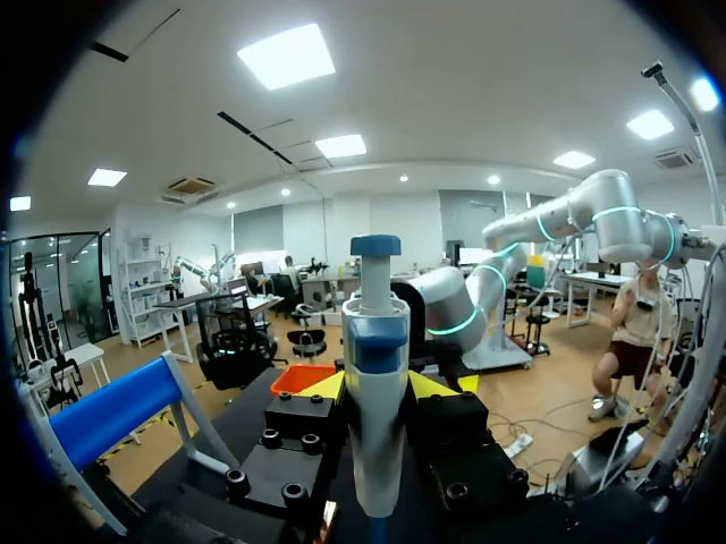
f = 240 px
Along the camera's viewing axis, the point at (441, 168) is 3.61 m out.
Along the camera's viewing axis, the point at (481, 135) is 2.48 m out.
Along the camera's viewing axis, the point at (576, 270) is 3.34 m out.
